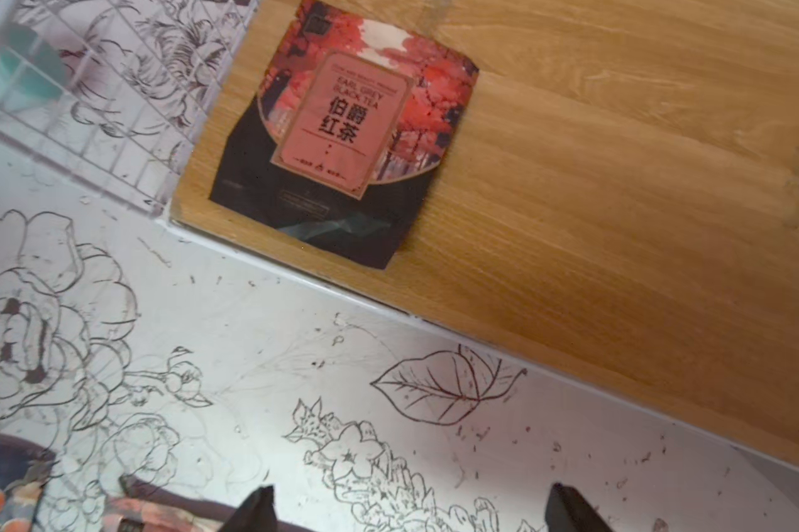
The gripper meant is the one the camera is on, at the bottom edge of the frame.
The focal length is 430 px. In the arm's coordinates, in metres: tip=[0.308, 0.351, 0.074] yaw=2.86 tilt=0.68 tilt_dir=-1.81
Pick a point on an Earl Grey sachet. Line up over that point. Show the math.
Earl Grey sachet: at (340, 125)
Spot straight below the gripper: (419, 459)
Gap right in the image ≈ -0.029 m
Gap up in the image ≈ 0.114 m
Image right, in the arm's axes = (cos(yaw), sin(yaw)) = (cos(2.86), sin(2.86)) = (-0.961, 0.278)
Image up, in the arm's axes = (-sin(yaw), cos(yaw)) = (-0.278, -0.961)
Move = gap right × image right + gap up × image up = -0.029 × (-0.961, 0.278) + 0.114 × (-0.278, -0.961) = (-0.004, -0.118) m
Goal = tip + move = (0.308, 0.351) + (-0.004, -0.118) = (0.304, 0.233) m
Length of the move = √((-0.004)² + (-0.118)²) = 0.118 m
Lined up before the move (within 0.02 m)? 0.118 ≥ 0.02, so no
